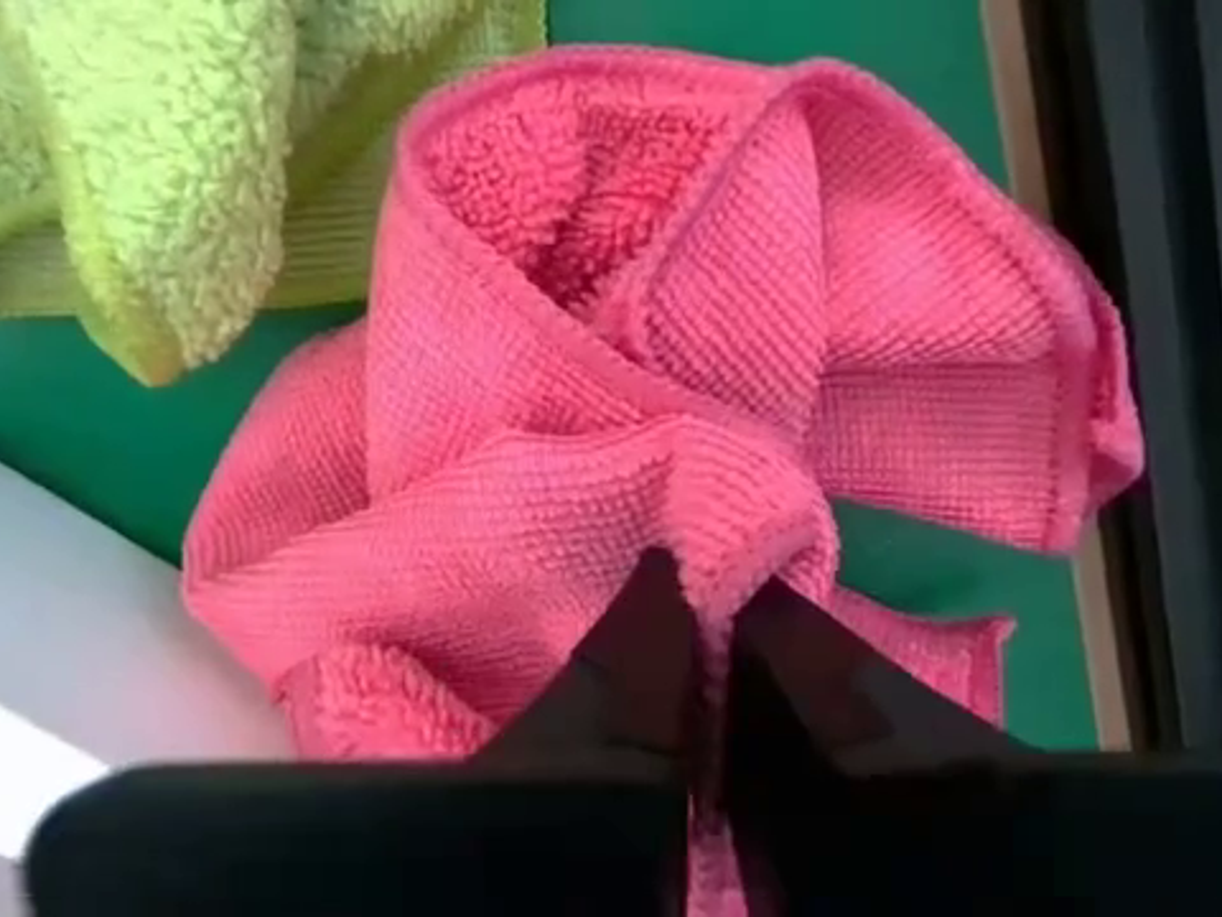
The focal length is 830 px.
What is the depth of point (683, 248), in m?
0.102
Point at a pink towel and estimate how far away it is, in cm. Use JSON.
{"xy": [734, 383], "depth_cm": 10.6}
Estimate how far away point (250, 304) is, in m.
0.112
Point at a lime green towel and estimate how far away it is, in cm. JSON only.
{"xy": [126, 154], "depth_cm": 9.4}
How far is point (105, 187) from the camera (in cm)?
9.6
